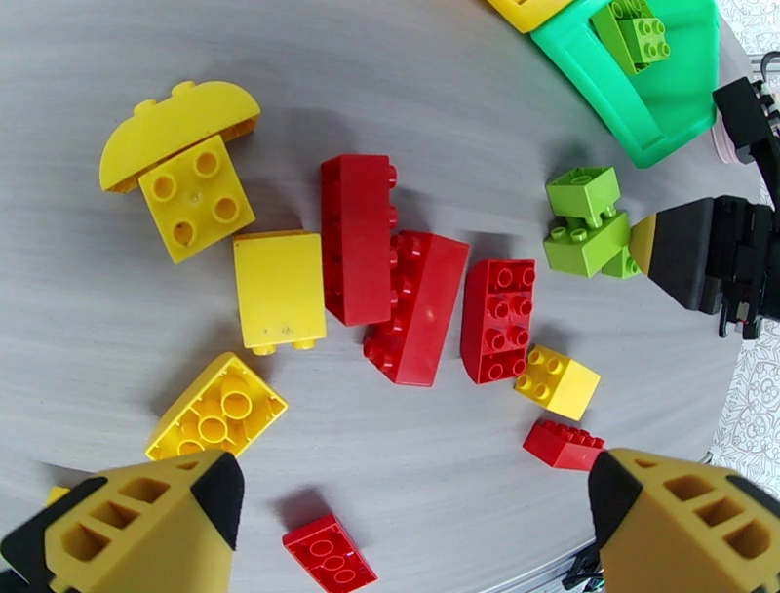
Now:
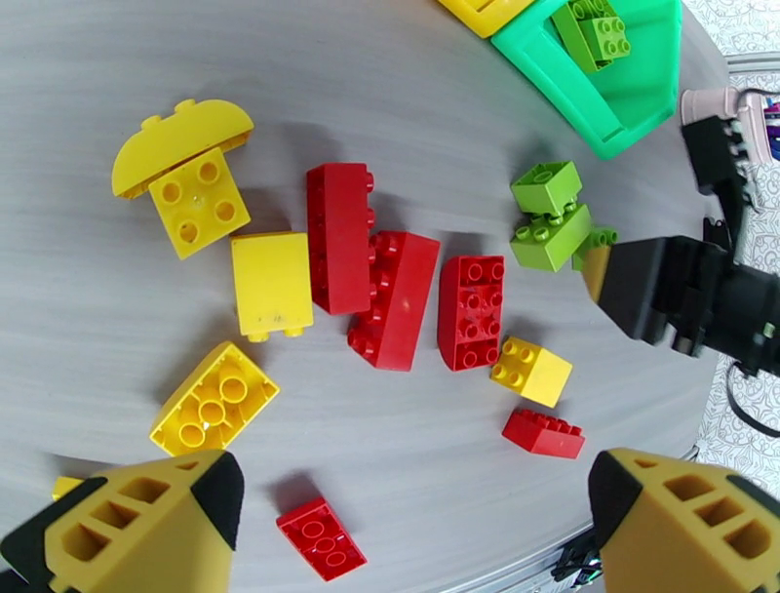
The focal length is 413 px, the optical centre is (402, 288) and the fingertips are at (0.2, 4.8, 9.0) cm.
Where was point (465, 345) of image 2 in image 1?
[491, 356]
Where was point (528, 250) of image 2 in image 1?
[563, 251]
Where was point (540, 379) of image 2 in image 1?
[568, 392]
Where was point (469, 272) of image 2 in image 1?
[498, 278]
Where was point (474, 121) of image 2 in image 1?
[509, 116]
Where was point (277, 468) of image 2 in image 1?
[284, 484]
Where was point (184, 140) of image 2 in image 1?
[180, 127]
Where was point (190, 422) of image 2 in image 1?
[189, 439]
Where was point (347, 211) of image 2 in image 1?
[366, 208]
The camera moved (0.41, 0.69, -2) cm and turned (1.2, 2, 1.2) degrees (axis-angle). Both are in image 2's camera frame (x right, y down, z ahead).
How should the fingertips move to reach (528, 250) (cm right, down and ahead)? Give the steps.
Same point in image 1: (563, 251)
Lens distortion: small, but the parallax is too slight for a reliable depth
Estimated depth ≈ 24.4 cm
Right of the camera ≈ 7.7 cm
Down from the camera ≈ -2.3 cm
Offset = (right, down, depth) - fingertips = (7.7, -2.3, 24.4) - (0.2, 4.8, 9.0) = (7.5, -7.1, 15.4) cm
Between the fingers? no
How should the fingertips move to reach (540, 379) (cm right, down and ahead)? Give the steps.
Same point in image 1: (568, 392)
Lens distortion: too large to triangulate
Estimated depth ≈ 24.2 cm
Right of the camera ≈ 8.6 cm
Down from the camera ≈ 5.7 cm
Offset = (right, down, depth) - fingertips = (8.6, 5.7, 24.2) - (0.2, 4.8, 9.0) = (8.4, 0.9, 15.2) cm
Between the fingers? no
